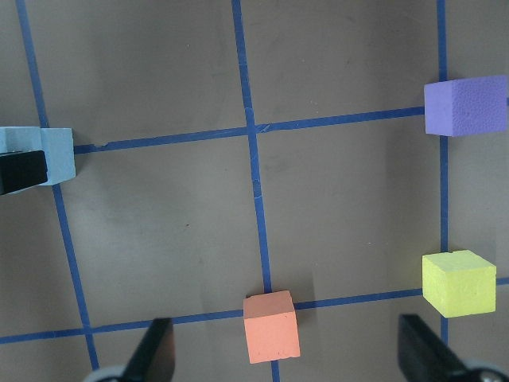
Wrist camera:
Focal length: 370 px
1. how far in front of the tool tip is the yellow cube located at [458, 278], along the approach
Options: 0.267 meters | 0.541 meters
0.267 meters
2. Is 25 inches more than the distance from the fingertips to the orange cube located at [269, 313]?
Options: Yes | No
Yes
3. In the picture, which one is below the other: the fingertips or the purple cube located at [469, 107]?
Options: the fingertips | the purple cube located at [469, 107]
the fingertips
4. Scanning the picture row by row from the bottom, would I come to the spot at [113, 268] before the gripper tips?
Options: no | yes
no
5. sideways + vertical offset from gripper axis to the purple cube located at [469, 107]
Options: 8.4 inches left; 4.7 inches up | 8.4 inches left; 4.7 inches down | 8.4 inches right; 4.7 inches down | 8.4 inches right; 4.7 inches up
8.4 inches right; 4.7 inches up
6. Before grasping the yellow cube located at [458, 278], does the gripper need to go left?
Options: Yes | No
No
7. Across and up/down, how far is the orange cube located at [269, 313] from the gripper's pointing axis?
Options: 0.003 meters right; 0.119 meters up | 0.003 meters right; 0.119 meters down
0.003 meters right; 0.119 meters down
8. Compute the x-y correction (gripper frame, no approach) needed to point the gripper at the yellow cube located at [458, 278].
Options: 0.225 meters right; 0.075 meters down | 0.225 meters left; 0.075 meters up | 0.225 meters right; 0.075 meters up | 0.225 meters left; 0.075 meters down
0.225 meters right; 0.075 meters down
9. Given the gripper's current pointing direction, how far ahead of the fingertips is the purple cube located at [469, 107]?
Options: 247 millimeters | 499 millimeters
247 millimeters
